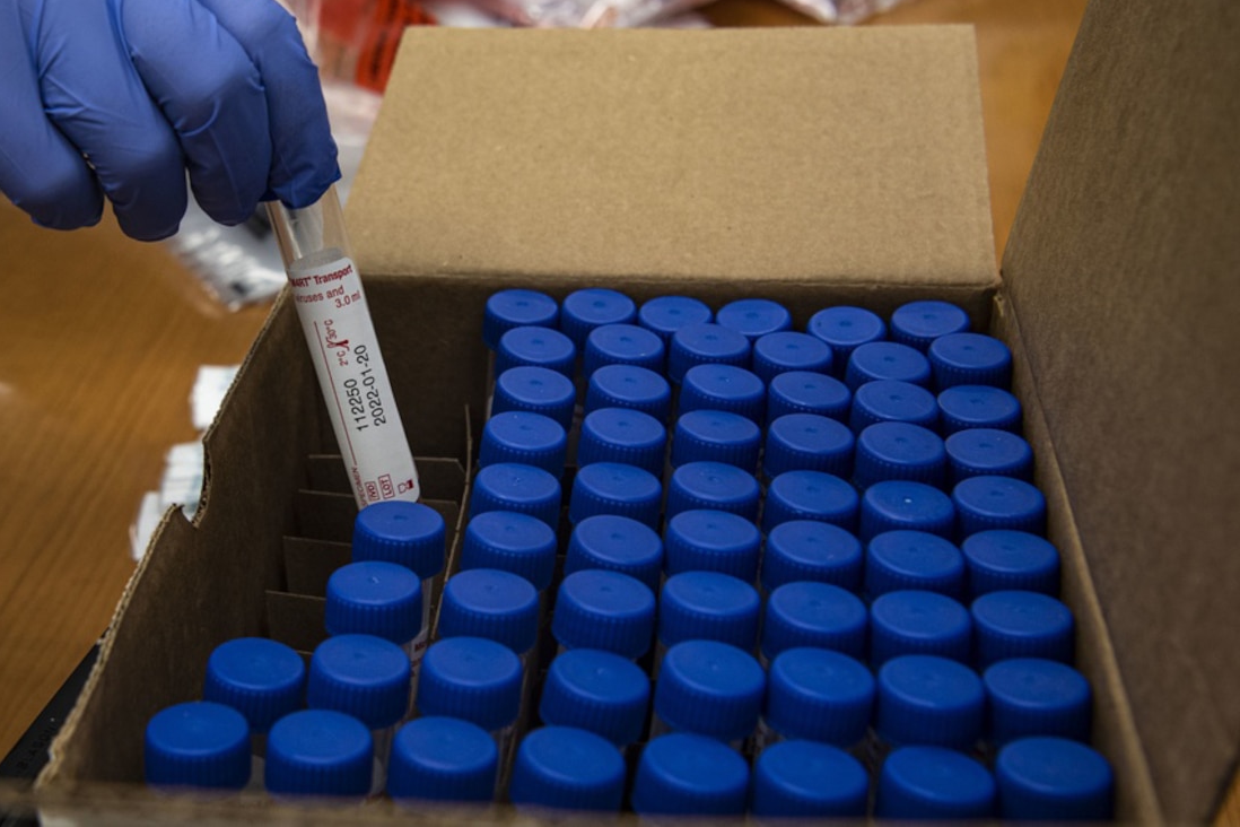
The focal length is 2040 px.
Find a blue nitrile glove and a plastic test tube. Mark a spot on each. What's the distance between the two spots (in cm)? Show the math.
Blue nitrile glove: pixel (71, 67), depth ~ 43.1 cm
Plastic test tube: pixel (346, 350), depth ~ 44.7 cm
Difference in the image plane ~ 8.3 cm
Depth difference = 44.7 - 43.1 = 1.6 cm
Straight-line distance = sqrt(difference in the image plane**2 + depth difference**2) = sqrt(8.3**2 + 1.6**2) = 8.5 cm
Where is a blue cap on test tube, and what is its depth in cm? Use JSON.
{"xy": [567, 771], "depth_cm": 35.6}
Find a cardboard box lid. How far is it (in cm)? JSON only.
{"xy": [682, 160], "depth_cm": 51.7}
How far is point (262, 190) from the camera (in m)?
0.455
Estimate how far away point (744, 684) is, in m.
0.369
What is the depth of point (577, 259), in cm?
49.4
